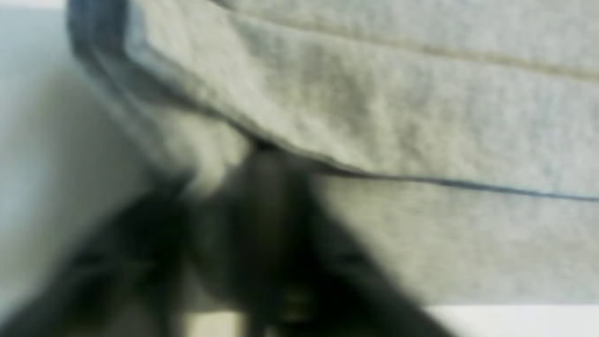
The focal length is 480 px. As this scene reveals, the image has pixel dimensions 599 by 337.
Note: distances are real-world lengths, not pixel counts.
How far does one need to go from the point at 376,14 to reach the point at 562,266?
0.324 feet

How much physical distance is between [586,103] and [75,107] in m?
0.155

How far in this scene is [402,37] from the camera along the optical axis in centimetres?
14.6

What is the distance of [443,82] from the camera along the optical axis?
14.7 cm

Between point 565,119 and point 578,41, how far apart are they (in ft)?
0.095

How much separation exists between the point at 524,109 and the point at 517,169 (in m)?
0.019

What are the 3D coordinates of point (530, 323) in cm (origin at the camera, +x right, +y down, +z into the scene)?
(7.2, 5.0, 15.9)

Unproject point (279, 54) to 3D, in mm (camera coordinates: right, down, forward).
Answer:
(-6, -29, 126)

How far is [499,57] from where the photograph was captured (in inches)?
6.28

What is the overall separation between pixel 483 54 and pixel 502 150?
1.16 inches

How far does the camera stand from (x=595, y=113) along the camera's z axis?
0.169 m

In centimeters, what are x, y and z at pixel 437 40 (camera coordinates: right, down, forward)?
(3.9, -3.7, 15.1)

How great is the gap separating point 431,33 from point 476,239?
0.062 m

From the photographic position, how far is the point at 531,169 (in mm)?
157

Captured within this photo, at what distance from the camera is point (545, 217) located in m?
0.160

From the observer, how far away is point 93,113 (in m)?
0.107

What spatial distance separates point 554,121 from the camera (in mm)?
162

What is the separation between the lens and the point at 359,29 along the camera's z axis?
0.460ft
